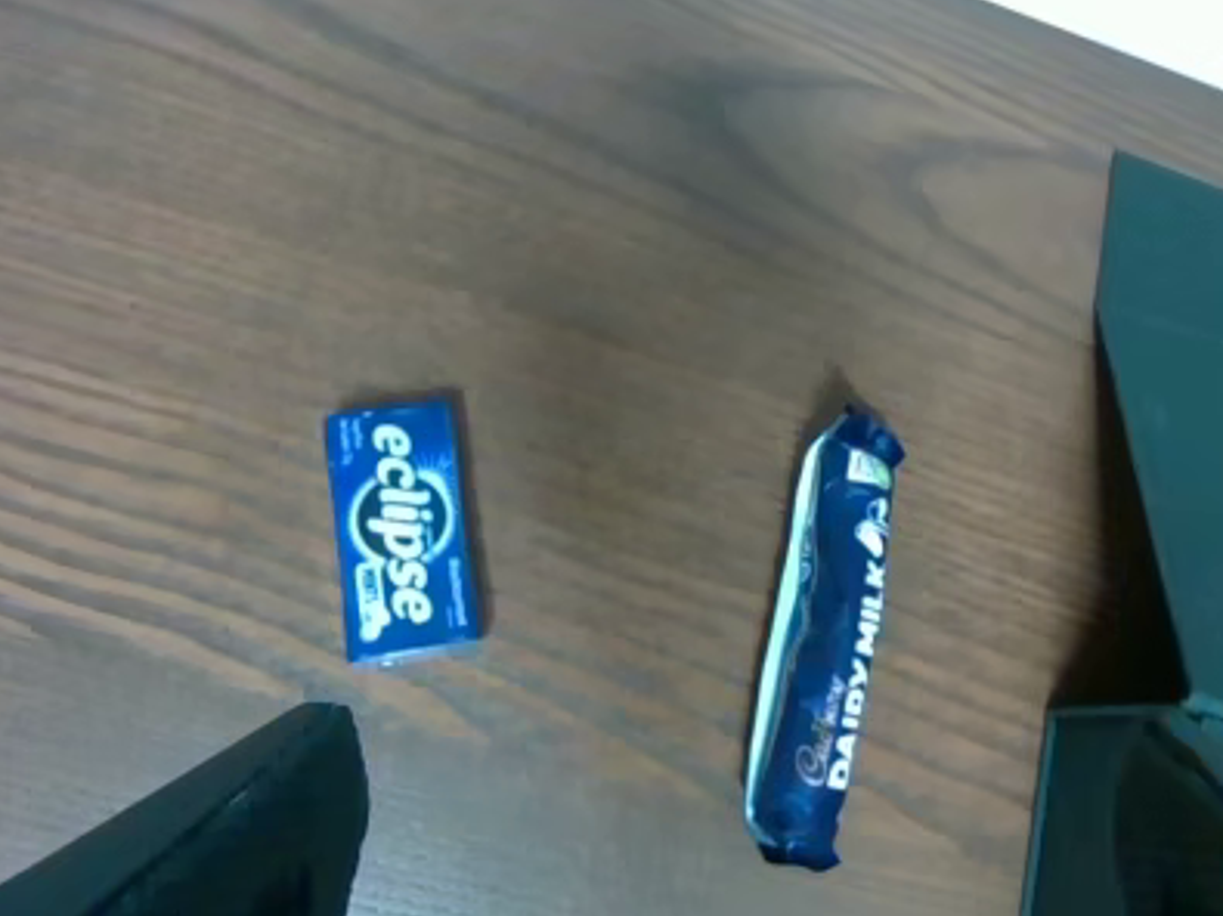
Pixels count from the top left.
Input: Going by the picture, should the blue Eclipse box at <410, 601> be shifted left or right to make it more off-centre?
1) right
2) left
Output: 2) left
Input: Taking x to grow rightward, would the offset dx = x_object - x_centre for the blue Eclipse box at <410, 601> be positive or negative?
1) negative
2) positive
Output: 1) negative
